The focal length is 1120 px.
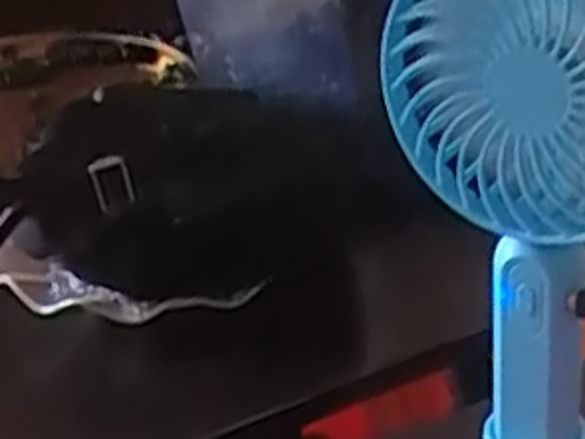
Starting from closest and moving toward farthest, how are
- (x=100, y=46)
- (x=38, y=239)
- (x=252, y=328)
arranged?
(x=38, y=239) → (x=252, y=328) → (x=100, y=46)

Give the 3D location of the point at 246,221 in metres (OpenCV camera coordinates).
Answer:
(-0.021, 0.001, 0.513)

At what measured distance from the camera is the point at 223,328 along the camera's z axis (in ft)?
1.840

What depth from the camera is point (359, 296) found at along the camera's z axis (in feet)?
1.915

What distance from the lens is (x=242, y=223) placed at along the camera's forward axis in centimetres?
51.3

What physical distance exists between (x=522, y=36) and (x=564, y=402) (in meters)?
0.137

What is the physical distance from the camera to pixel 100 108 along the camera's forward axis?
0.720 metres

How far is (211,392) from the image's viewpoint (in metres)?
0.605

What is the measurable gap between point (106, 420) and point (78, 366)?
0.179 feet

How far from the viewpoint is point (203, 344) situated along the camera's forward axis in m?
0.570

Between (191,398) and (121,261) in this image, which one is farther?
(191,398)

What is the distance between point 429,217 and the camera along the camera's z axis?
58.2 cm

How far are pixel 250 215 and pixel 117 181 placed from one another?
0.065 meters

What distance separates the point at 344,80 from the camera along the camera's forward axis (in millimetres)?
666

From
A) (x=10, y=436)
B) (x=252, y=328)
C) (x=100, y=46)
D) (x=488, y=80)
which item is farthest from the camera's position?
(x=100, y=46)

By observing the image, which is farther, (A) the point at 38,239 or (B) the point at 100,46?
(B) the point at 100,46

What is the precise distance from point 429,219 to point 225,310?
0.119m

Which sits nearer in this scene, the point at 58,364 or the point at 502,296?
the point at 502,296

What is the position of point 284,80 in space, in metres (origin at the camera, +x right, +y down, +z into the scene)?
(-0.005, -0.089, 0.730)

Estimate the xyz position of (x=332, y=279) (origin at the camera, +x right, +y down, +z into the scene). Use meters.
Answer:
(0.020, 0.030, 0.565)

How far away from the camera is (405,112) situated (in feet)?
1.198

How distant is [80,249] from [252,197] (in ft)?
0.291

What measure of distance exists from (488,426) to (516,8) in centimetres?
16.2
